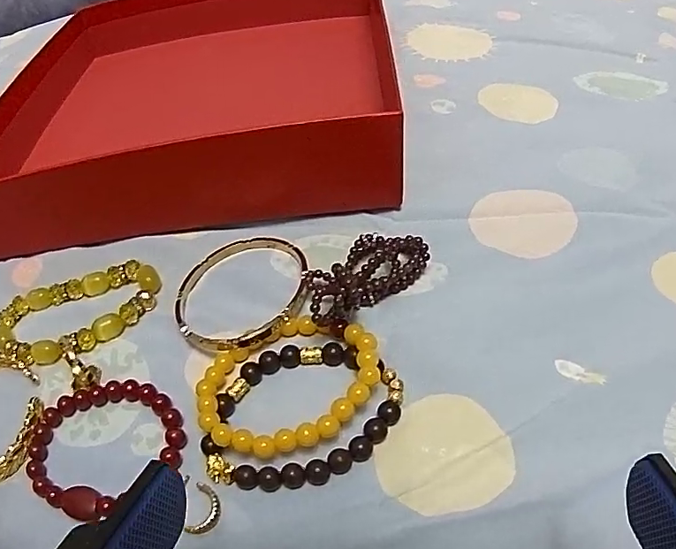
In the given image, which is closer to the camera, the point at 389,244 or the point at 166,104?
the point at 389,244

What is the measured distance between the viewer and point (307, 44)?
1.222ft

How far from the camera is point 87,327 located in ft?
0.727

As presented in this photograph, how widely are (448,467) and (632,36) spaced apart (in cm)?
38.1

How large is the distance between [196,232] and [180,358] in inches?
2.68

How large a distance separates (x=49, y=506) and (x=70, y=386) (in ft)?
0.168

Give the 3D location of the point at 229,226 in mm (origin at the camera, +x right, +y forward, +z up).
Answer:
(-51, 252, 22)

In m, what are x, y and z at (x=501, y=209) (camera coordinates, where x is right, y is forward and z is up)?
(0.074, 0.241, 0.031)

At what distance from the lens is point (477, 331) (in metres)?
0.200

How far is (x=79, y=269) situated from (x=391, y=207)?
0.498 feet

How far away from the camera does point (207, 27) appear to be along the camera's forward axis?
0.402 m

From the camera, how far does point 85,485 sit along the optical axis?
0.571ft

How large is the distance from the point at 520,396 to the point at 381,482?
2.26 inches

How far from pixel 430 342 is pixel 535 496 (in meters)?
0.069

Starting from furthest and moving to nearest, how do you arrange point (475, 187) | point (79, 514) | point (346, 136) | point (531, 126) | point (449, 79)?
point (449, 79) > point (531, 126) > point (475, 187) > point (346, 136) > point (79, 514)

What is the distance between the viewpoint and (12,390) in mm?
203

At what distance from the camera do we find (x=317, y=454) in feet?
0.568

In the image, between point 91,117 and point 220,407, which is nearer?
point 220,407

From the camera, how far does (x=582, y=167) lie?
25.8 cm

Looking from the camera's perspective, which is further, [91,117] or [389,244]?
[91,117]

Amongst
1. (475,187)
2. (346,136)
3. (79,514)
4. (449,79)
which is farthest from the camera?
(449,79)

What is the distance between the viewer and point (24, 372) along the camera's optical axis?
0.680 feet

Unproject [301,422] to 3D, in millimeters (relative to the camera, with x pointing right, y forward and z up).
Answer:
(-13, 183, -50)
